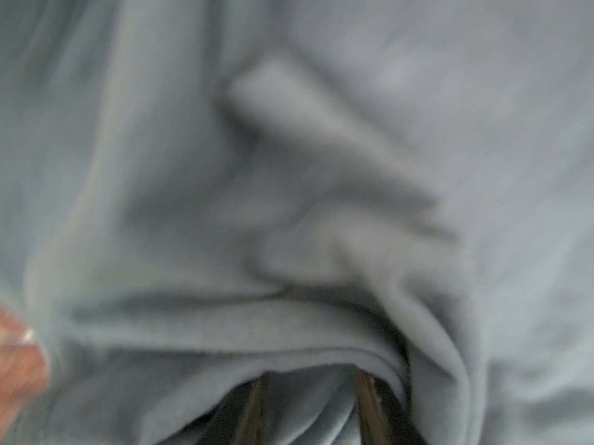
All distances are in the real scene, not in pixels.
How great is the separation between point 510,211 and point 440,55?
0.188 ft

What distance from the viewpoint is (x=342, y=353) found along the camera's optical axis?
0.282ft

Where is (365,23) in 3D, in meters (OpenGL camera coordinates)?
(0.021, 0.056, -0.074)

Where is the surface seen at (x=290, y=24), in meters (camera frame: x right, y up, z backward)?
(-0.002, 0.056, -0.076)

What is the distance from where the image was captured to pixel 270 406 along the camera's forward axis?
0.298 ft

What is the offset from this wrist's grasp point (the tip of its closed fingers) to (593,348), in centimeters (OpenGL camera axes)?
(12.3, 0.0, -0.6)

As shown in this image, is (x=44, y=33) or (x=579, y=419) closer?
(x=44, y=33)

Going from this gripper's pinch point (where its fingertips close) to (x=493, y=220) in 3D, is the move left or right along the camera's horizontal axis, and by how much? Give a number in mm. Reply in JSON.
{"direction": "right", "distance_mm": 68}

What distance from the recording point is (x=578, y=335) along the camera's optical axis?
9.8 centimetres

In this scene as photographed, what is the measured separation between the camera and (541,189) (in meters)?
0.09

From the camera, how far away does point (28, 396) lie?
110 millimetres

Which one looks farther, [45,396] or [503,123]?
[45,396]

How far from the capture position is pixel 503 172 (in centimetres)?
8.5

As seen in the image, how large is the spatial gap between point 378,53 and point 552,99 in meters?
0.06

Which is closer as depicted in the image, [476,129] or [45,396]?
[476,129]

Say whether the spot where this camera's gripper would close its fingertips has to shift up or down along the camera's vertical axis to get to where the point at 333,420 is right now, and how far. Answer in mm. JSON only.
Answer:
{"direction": "down", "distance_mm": 19}

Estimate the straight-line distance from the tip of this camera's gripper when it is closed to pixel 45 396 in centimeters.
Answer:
10.4

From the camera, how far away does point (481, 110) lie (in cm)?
8.0

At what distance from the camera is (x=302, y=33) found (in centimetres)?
7.6

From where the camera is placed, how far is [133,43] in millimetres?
78

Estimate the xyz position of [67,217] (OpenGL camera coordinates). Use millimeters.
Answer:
(-80, 2, -91)

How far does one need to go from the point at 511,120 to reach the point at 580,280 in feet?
0.22

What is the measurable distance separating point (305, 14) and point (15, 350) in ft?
0.53

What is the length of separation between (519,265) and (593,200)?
0.03 m
